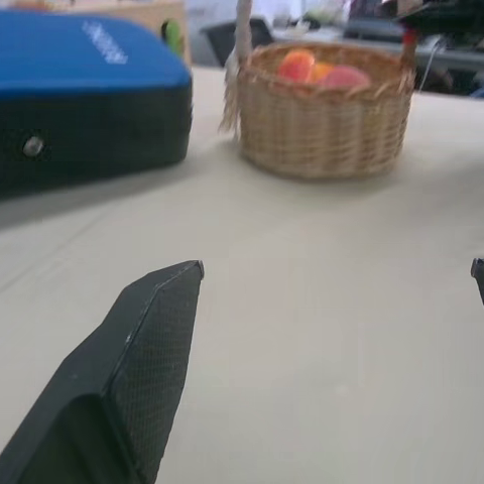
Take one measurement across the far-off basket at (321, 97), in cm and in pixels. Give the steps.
True size: about 19.7 cm
Edge pixels: (226, 79), (408, 114)
Size in pixels = sqrt((408 - 226)^2 + (114 - 79)^2) = 185 px
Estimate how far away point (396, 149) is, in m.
0.438
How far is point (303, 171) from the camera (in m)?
0.411
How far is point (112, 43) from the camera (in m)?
0.409
